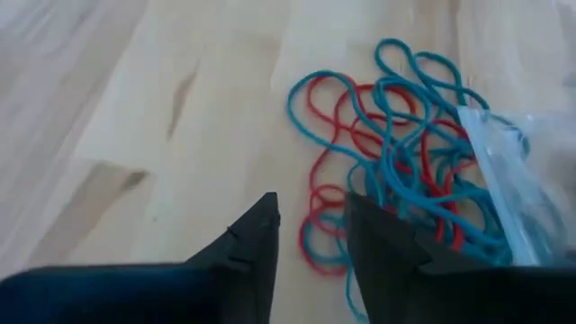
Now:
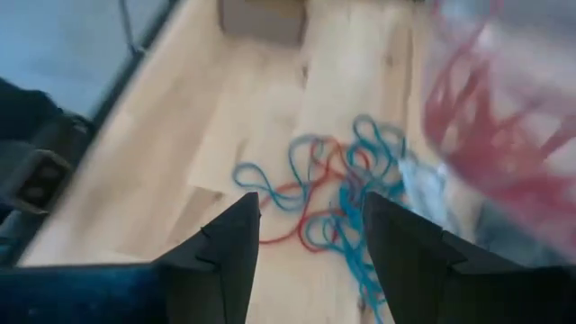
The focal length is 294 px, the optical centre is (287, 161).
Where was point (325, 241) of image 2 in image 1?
[339, 255]
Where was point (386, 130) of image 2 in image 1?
[428, 59]
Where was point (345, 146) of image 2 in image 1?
[366, 86]
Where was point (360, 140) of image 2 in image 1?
[389, 76]
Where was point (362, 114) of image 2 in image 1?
[387, 36]
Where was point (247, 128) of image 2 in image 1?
[194, 59]
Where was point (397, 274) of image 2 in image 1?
on the gripper
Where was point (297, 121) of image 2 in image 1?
[282, 47]
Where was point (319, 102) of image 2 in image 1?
[318, 17]
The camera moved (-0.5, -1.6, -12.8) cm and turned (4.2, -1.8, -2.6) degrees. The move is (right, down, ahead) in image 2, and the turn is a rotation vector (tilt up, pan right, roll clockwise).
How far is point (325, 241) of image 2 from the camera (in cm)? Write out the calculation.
Same point in image 1: (339, 255)
Lens distortion: small
With the camera's turn undone = (339, 255) rotated by (-4.2, 1.8, 2.6) degrees = (345, 283)
Parallax in y = 283 - 241 = 42 px
Pixels from centre = 283 - 161 = 122 px
Depth = (focal length * move down - pixels from centre * move ahead) / parallax = (294 * (-1.6) - 122 * (-12.8)) / 42 = (-470.4 - (-1561.6)) / 42 = 1091.2 / 42 = 26.0 cm
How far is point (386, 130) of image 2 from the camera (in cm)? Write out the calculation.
Same point in image 1: (428, 59)
Lens distortion: small
With the camera's turn undone = (428, 59) rotated by (-4.2, 1.8, 2.6) degrees = (440, 88)
Parallax in x = 440 - 386 = 54 px
Pixels from centre = 440 - 287 = 153 px
Depth = (focal length * move right - pixels from centre * move ahead) / parallax = (294 * (-0.5) - 153 * (-12.8)) / 54 = (-147 - (-1958.4)) / 54 = 1811.4 / 54 = 33.5 cm
